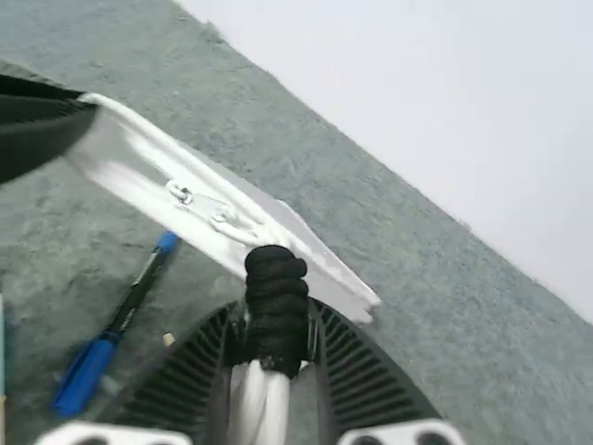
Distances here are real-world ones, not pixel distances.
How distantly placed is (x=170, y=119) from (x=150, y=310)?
7.31 inches

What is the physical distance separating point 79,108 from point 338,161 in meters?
0.296

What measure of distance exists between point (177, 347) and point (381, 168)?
15.02 inches

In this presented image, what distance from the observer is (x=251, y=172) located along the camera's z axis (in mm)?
369

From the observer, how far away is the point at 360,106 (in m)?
0.454

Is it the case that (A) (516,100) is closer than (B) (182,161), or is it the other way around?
(B) (182,161)

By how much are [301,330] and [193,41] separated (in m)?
0.439

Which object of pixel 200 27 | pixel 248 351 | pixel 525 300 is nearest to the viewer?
pixel 248 351

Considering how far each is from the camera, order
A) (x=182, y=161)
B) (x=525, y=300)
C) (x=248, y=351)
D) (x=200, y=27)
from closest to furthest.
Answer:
(x=248, y=351) → (x=182, y=161) → (x=525, y=300) → (x=200, y=27)

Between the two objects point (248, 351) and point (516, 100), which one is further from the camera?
point (516, 100)

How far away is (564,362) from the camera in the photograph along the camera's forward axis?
0.372 meters

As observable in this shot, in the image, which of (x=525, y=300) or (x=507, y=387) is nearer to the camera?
(x=507, y=387)

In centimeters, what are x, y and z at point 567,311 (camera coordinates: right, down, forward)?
(26.0, 8.8, 41.6)

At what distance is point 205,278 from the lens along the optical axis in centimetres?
28.8

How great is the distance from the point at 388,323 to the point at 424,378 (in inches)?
1.81

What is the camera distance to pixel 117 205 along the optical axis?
0.298 m

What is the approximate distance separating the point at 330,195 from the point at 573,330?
0.267 metres

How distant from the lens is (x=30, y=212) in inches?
10.66

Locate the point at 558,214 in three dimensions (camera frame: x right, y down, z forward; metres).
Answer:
(0.238, -0.008, 0.395)

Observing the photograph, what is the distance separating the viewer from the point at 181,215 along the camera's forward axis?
159 millimetres

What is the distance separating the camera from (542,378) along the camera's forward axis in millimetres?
349

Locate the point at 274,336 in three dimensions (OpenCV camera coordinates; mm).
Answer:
(-8, 31, 115)

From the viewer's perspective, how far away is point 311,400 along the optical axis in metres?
0.264
